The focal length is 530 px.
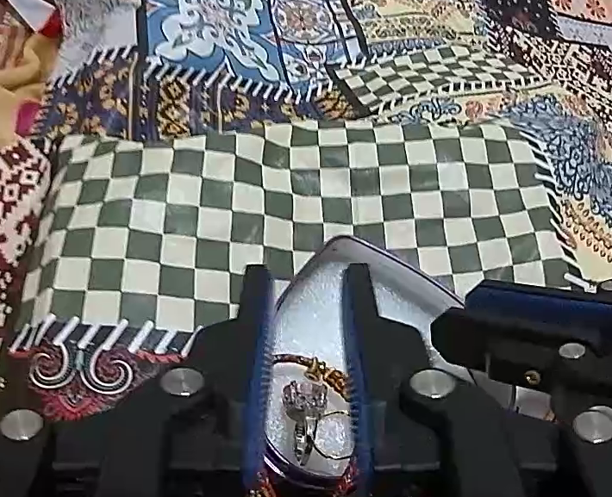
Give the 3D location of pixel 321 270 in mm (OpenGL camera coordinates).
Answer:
(6, -9, -217)

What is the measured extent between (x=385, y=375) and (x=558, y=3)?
27.48 inches

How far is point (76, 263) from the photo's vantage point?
0.206 metres

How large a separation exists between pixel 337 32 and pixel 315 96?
0.090 m

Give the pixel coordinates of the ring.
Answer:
(303, 402)

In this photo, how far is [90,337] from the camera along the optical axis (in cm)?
19.2

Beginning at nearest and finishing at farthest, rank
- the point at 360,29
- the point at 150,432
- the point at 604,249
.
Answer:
the point at 150,432 → the point at 604,249 → the point at 360,29

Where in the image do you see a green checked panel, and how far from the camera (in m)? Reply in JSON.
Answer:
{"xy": [290, 207], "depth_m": 0.248}

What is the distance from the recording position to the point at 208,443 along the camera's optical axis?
0.079 meters

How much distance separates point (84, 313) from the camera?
0.643 ft

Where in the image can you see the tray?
(377, 268)

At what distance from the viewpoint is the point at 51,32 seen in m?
0.455

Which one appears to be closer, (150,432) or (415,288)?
(150,432)

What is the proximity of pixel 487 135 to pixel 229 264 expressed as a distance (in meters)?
0.151

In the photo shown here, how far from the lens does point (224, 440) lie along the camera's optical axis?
0.262ft

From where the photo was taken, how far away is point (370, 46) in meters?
0.465

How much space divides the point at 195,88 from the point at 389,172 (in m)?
0.194

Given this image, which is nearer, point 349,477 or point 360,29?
point 349,477

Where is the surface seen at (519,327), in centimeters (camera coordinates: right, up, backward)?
(5.7, -2.3, -13.5)

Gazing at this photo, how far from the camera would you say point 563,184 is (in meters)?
0.263
